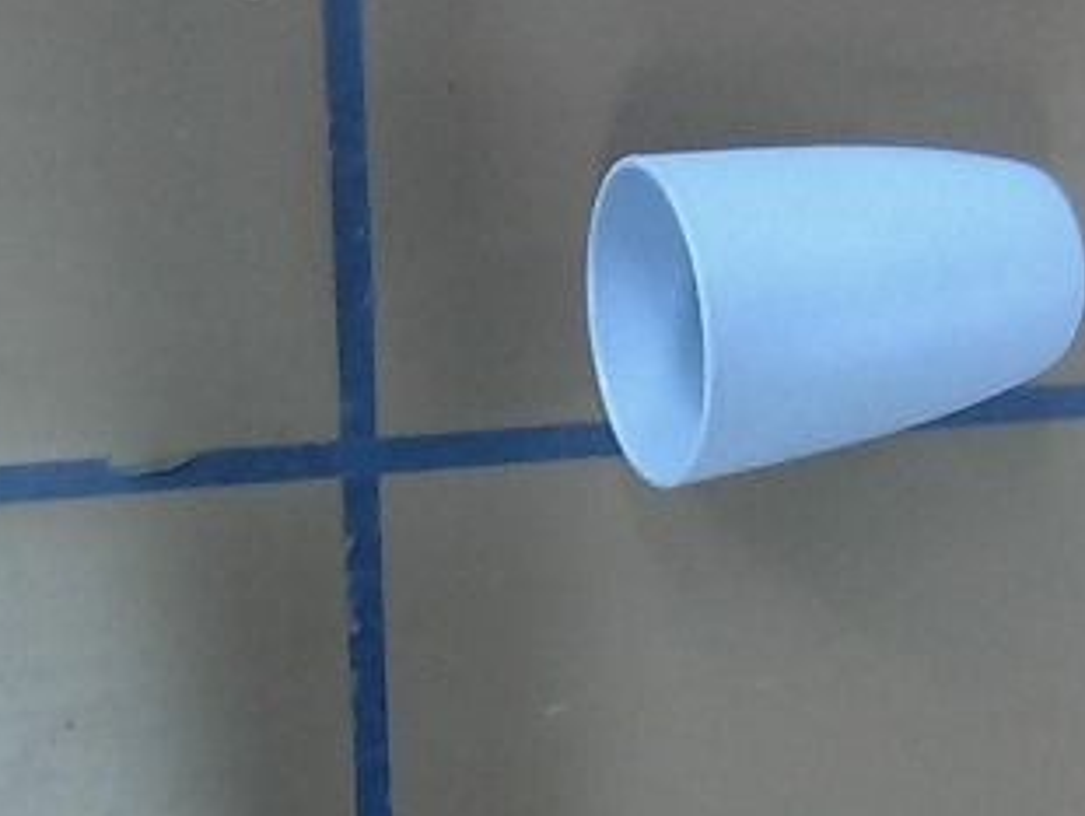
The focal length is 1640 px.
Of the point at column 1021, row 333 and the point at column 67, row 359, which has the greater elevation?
The point at column 1021, row 333 is higher.

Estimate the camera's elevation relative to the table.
The camera is at 41.7 cm.

